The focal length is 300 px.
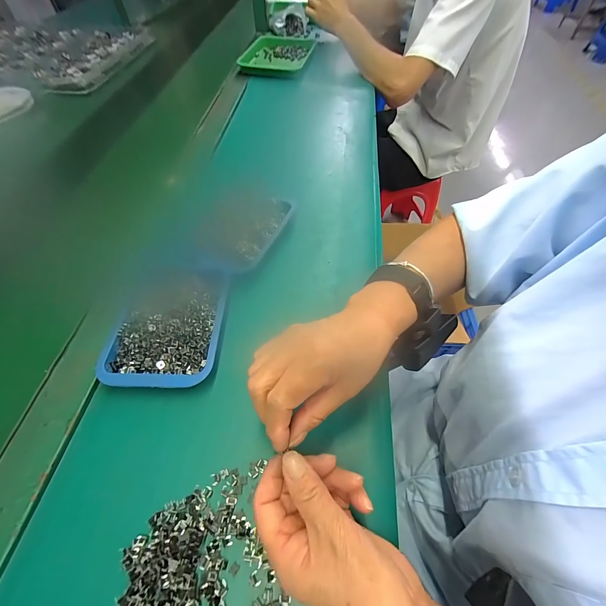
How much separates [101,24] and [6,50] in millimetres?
270

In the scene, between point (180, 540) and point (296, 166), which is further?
point (296, 166)

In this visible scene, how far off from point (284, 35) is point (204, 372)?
103.7cm

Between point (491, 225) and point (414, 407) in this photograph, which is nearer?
point (491, 225)

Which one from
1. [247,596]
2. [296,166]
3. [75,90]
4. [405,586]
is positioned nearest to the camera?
[405,586]

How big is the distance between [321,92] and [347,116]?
0.580ft

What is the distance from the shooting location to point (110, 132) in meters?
0.770

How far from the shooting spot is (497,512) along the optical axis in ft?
0.654

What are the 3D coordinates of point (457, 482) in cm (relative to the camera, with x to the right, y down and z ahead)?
(13.9, 16.1, 26.8)

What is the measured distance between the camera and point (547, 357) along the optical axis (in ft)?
0.670

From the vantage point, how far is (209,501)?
25.1cm

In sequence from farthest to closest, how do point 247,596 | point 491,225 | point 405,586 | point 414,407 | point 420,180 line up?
point 420,180
point 414,407
point 491,225
point 247,596
point 405,586

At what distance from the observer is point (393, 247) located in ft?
3.645

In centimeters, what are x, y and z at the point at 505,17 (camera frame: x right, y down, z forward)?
(46.7, -65.7, 68.6)

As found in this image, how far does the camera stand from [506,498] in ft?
0.638

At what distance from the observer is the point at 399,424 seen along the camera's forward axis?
406 mm

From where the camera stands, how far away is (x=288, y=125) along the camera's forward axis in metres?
0.850

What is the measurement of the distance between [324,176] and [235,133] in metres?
0.302

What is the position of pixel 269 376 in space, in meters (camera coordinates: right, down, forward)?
(-0.023, 0.051, 0.207)

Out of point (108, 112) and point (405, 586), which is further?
point (108, 112)

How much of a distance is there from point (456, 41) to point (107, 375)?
919 millimetres

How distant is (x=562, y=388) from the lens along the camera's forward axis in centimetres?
18.8

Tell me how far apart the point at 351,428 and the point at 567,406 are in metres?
0.168
